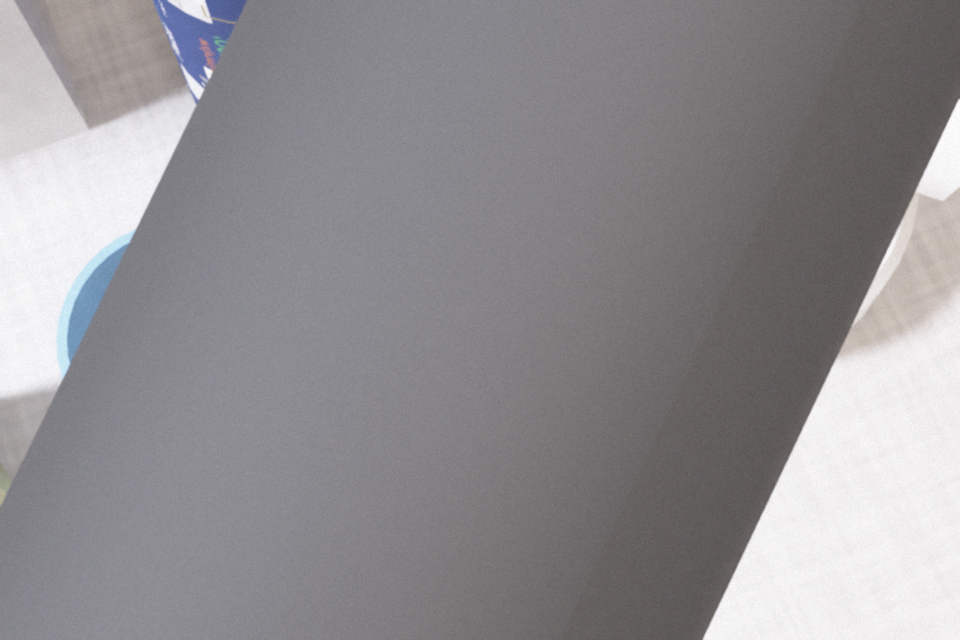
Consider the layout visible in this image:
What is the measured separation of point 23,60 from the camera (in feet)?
1.651

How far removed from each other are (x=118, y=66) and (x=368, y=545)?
17.99 inches

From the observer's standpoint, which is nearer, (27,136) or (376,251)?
(376,251)

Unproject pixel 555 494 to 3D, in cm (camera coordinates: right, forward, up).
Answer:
(0.7, 14.4, -1.6)

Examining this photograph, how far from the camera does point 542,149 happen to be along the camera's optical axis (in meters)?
0.142

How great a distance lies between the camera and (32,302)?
540mm

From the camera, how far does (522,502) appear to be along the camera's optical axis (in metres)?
0.143

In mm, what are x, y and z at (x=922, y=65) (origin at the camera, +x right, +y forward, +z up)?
(44, 157, 25)

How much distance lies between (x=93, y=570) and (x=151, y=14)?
0.454m

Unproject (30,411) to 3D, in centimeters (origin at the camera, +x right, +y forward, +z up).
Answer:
(-15.1, 52.8, -3.1)

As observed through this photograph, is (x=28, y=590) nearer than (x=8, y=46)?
Yes

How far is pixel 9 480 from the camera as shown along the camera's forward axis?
517 mm

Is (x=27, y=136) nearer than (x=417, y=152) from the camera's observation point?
No

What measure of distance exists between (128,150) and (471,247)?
0.437 meters

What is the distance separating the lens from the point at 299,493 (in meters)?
0.142

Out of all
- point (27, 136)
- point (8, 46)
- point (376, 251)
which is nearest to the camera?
point (376, 251)

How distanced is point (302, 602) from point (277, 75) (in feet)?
0.166

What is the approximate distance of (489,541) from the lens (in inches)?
5.63

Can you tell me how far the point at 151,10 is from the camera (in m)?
0.574

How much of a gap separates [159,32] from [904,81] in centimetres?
45.3

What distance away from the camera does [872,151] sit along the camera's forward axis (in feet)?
0.511

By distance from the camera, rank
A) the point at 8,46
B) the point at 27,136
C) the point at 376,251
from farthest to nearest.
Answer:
the point at 27,136, the point at 8,46, the point at 376,251

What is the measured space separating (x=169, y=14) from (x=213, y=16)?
0.084 feet
